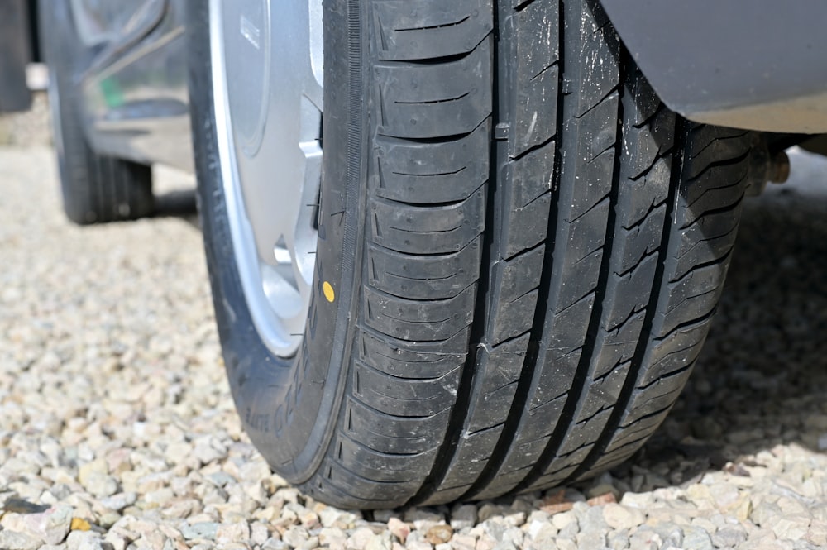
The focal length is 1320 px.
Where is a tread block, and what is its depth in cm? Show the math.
Position in the image: (435, 96)
Edges: (377, 113), (491, 80)
Size in the image = √((491 − 377)² + (113 − 80)²) = 119 px
Physical size ≈ 4.0 cm
Distance from the camera = focal length × physical size / size in the image = 1320 × 4.0 / 119 = 44.4 cm
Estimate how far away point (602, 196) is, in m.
0.462
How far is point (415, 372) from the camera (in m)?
0.485
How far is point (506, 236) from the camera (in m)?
0.459
